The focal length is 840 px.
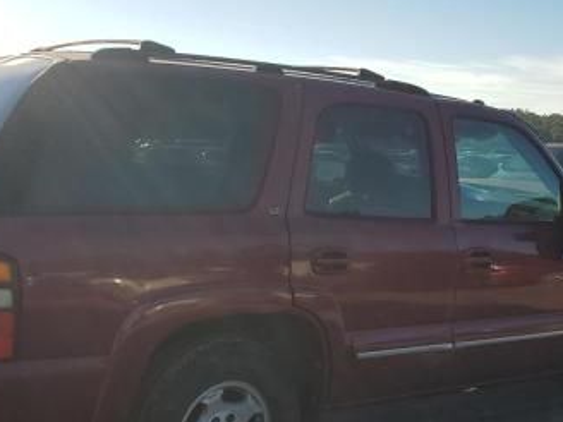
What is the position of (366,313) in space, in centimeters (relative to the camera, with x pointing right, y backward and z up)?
(41, -399, -49)

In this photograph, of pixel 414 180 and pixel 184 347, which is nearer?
pixel 184 347

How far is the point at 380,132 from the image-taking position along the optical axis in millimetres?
4209

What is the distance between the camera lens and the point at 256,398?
368 centimetres

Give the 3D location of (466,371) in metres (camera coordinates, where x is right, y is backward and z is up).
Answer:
(1.00, -4.50, -0.87)

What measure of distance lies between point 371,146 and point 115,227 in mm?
1481

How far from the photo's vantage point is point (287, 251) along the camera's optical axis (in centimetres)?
368

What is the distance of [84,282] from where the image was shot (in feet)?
10.2

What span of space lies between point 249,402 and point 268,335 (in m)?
0.32

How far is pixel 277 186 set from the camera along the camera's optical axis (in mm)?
3706

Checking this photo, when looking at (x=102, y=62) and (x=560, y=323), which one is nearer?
(x=102, y=62)

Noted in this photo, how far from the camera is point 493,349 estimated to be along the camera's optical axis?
4.60 m

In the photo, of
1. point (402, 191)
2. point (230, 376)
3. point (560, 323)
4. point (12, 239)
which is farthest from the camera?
point (560, 323)

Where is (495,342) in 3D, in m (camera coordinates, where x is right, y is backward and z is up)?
(1.17, -4.60, -0.72)

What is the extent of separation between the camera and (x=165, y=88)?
355 cm

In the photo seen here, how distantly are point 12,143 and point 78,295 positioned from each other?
24.3 inches

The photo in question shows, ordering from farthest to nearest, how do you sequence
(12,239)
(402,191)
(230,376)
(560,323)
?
(560,323)
(402,191)
(230,376)
(12,239)

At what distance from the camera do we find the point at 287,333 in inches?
151

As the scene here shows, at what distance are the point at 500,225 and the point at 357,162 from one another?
1.03m

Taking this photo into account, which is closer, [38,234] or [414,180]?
[38,234]

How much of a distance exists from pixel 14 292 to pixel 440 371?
2.34 metres

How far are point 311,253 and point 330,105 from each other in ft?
2.36

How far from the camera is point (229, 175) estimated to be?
3634 millimetres
